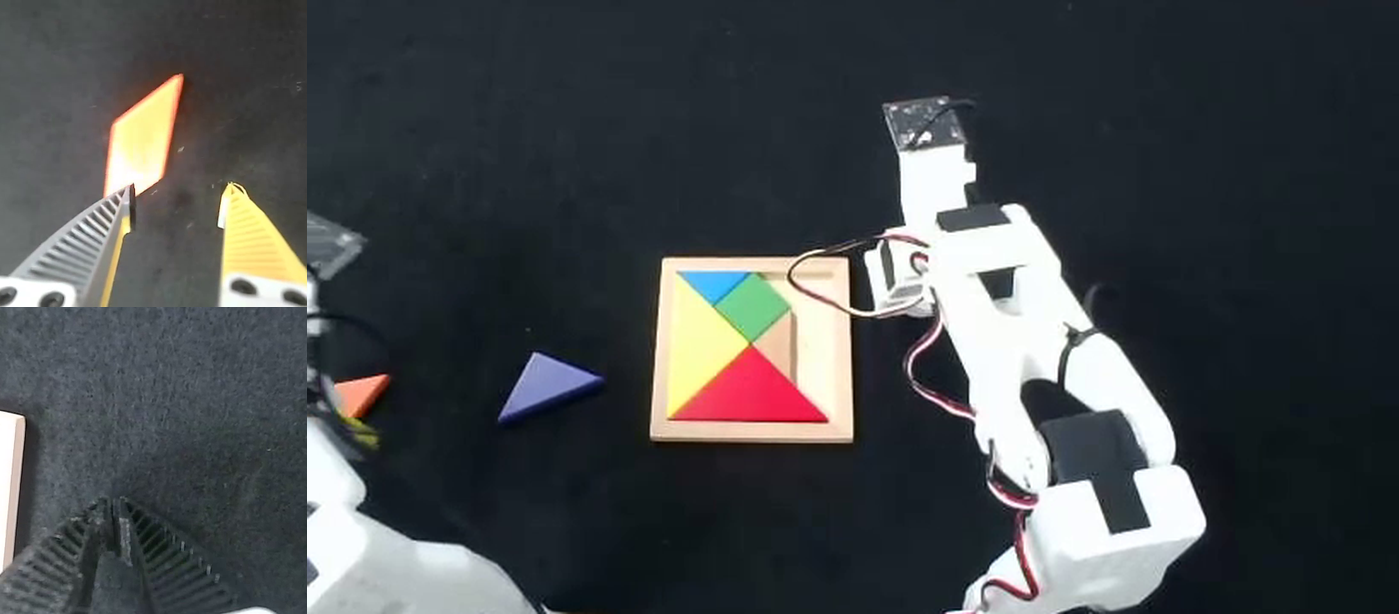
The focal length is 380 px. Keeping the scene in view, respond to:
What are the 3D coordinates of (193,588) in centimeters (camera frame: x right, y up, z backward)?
(0.9, -3.0, -8.9)

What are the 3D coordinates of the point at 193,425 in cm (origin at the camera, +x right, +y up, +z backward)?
(1.2, 1.1, -11.8)

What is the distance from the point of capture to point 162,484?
12.2 cm

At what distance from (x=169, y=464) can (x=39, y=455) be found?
42mm

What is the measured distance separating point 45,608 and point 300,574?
86 millimetres

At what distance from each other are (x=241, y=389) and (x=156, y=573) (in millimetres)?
60

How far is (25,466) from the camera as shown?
0.121 m

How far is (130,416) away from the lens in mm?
117

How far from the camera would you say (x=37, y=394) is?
0.382 ft

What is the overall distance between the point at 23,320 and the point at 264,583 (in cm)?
11.4

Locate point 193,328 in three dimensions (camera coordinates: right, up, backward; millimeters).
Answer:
(12, 39, -112)

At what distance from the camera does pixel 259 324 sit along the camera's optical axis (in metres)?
0.111

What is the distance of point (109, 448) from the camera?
12.0cm

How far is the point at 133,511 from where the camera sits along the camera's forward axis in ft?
0.388

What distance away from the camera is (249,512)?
123 millimetres

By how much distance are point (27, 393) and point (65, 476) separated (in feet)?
0.094

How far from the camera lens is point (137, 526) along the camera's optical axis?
112mm

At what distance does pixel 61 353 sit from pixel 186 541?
67 mm
